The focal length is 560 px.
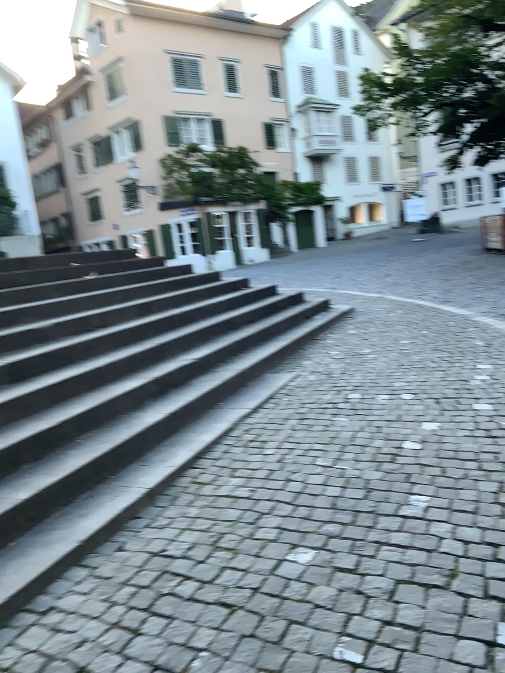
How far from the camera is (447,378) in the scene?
14.1 ft

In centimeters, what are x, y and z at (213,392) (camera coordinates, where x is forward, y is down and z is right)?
(437, 49, -30)

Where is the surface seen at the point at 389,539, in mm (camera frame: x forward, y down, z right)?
(2268, 850, 558)

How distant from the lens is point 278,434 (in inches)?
141

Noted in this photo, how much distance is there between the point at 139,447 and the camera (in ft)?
11.0

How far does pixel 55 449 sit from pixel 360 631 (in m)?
1.97

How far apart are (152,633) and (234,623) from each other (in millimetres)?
276

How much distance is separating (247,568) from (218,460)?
43.4 inches

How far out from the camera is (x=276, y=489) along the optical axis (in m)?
2.83

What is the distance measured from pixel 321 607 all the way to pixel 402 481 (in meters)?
1.02

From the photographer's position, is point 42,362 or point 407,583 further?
point 42,362

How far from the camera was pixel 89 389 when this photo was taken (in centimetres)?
382

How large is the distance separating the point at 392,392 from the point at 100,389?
6.91 ft

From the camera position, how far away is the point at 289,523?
97.6 inches

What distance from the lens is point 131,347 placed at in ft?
15.4

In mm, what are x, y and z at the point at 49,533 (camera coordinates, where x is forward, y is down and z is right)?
(2492, 910, -895)

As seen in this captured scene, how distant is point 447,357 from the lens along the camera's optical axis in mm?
4836

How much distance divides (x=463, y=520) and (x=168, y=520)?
51.6 inches

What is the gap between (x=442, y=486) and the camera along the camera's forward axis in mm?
2660
